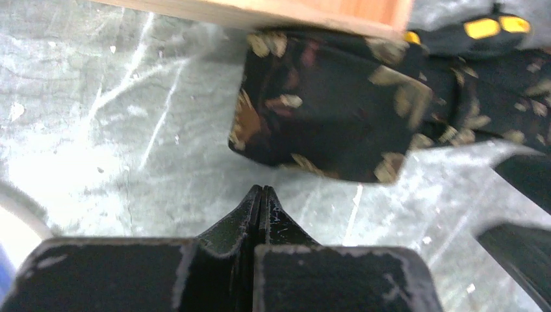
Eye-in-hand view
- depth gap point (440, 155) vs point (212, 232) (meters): 0.128
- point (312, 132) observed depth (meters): 0.106
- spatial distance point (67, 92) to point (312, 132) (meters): 0.112
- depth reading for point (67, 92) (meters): 0.126
